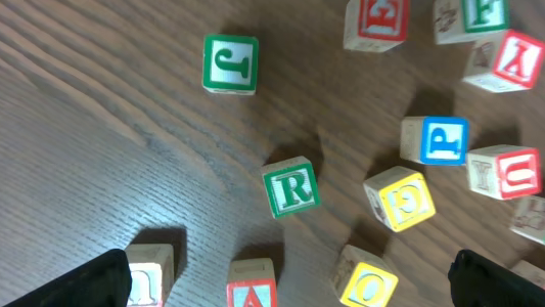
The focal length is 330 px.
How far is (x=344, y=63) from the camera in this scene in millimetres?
222

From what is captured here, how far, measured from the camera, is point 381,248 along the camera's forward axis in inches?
9.36

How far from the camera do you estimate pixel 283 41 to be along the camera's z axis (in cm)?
21.9

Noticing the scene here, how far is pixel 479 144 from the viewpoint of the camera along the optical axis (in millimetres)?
234

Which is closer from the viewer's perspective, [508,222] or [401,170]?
[401,170]

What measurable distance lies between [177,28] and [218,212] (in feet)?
0.404

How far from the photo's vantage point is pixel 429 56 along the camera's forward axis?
0.226 metres

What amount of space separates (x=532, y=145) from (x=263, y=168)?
0.201m

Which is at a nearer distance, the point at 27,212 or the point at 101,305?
the point at 101,305

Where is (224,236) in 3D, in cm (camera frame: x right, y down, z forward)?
(-3.3, 5.7, 23.0)

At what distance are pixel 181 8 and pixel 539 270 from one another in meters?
0.307

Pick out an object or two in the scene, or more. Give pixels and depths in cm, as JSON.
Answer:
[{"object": "yellow block", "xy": [399, 198], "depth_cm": 20.3}]

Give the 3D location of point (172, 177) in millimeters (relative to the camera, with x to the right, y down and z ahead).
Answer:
(-66, 16, 223)

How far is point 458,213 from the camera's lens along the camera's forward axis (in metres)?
0.239

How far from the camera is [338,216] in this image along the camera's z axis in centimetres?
23.3

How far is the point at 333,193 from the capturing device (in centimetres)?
23.1

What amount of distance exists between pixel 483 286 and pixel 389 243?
169 mm

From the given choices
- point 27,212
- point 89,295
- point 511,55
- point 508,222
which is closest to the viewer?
point 89,295
